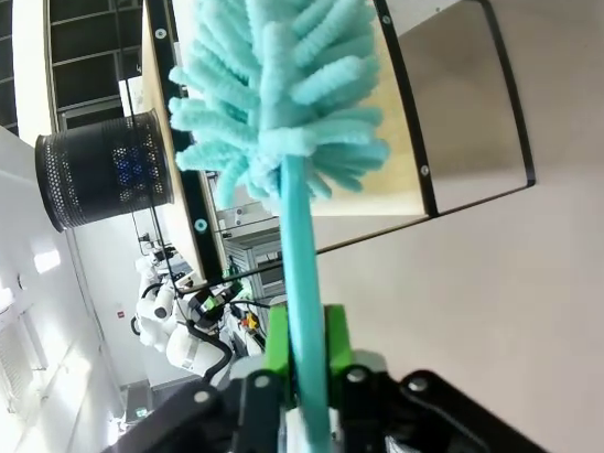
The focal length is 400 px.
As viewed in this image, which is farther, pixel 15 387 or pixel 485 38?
pixel 15 387

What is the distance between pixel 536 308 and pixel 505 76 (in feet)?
0.855

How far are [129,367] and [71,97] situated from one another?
4.212 metres

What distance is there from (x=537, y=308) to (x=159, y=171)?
42.1 centimetres

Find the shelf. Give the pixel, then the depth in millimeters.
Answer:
[452, 104], 448 millimeters

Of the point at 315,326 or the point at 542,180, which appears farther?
the point at 542,180

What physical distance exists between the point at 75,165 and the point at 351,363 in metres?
0.261

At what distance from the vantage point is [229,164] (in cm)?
15.8

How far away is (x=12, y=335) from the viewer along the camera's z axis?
2.462m

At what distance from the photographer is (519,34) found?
32.5 centimetres

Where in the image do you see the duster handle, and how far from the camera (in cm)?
(300,247), 13.3 cm

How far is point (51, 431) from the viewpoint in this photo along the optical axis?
248.3 centimetres

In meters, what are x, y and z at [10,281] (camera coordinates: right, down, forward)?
(-2.492, 0.481, 2.727)

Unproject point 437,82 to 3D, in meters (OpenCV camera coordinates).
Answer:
(0.172, -0.182, 0.459)

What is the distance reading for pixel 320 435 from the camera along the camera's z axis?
0.119 metres

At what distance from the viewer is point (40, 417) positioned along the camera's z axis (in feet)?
7.884

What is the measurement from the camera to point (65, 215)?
0.910 feet

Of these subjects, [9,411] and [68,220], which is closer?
[68,220]

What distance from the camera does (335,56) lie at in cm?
14.1
